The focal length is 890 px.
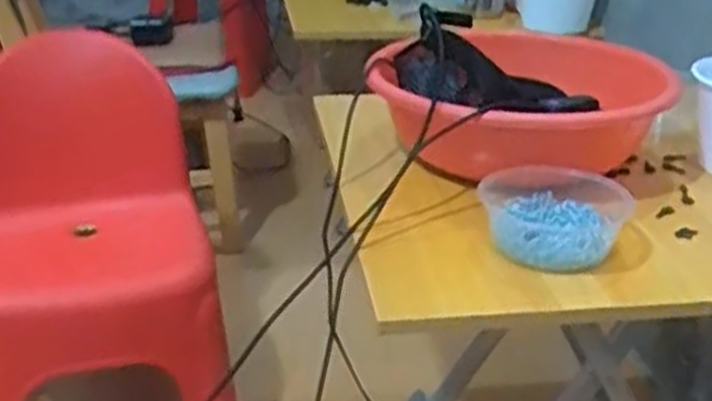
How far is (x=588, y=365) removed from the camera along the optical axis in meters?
1.047

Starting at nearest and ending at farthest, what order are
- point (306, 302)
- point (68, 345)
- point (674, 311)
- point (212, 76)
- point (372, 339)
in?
point (674, 311) < point (68, 345) < point (306, 302) < point (372, 339) < point (212, 76)

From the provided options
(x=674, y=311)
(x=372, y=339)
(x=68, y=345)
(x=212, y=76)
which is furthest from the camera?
(x=212, y=76)

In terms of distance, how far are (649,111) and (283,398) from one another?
2.531ft

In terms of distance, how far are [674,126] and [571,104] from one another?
29.1 cm

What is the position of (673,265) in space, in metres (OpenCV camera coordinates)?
(0.305, 0.063, 0.854)

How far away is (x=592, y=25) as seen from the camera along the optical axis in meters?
1.694

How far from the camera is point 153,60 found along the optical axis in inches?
65.98

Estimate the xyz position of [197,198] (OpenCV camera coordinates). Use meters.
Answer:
(-0.343, -0.005, 1.929)

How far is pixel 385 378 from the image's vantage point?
61.51 inches

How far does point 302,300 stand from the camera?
52.90 inches

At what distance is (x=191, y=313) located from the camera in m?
1.198

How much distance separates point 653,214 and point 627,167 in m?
0.118

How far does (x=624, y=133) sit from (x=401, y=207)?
26.4cm

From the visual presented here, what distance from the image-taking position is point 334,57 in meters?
2.262

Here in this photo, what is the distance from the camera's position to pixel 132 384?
1.513 meters

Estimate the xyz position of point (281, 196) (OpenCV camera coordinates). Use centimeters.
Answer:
(-16.6, -0.8, 196.7)

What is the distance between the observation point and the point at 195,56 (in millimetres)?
1729

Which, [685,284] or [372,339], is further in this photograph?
[372,339]

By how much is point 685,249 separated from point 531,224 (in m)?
0.157

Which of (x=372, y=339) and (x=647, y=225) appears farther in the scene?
(x=372, y=339)

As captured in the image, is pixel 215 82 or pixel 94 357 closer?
pixel 94 357

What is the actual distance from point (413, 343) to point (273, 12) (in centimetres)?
137.6
